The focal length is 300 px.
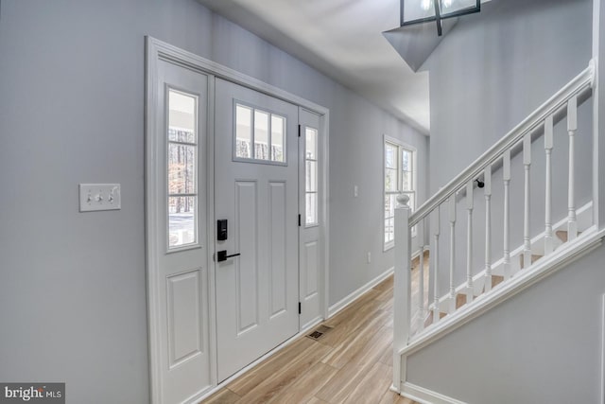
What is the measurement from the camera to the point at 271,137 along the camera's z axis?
2.35 meters

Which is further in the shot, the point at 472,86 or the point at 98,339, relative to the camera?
the point at 472,86

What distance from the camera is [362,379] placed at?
205 centimetres

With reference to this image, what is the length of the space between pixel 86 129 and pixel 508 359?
239 centimetres

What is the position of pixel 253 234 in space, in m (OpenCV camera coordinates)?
(-0.36, 0.24, 2.21)

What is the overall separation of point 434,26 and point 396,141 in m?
2.48

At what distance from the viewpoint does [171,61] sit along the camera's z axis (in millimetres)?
1659

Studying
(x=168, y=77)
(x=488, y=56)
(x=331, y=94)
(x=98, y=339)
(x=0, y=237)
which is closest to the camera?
(x=0, y=237)

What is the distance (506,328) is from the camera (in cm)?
160

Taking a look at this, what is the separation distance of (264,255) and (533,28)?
261 cm

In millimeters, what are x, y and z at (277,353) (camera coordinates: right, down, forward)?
(-201, 1214, 2391)

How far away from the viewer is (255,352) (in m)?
2.25

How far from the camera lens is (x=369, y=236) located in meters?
3.92

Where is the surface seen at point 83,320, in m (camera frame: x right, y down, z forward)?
(-0.98, 0.53, 1.34)

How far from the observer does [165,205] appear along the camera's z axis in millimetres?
1651

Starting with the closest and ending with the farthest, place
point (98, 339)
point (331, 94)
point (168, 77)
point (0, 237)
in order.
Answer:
point (0, 237) → point (98, 339) → point (168, 77) → point (331, 94)

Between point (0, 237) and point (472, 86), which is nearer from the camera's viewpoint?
point (0, 237)

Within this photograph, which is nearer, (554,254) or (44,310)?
(44,310)

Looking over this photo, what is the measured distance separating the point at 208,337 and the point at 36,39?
1.73m

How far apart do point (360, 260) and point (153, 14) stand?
3.10 metres

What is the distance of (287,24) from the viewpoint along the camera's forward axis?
202 cm

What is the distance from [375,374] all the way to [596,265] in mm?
1450

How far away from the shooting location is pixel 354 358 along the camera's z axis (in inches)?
91.0
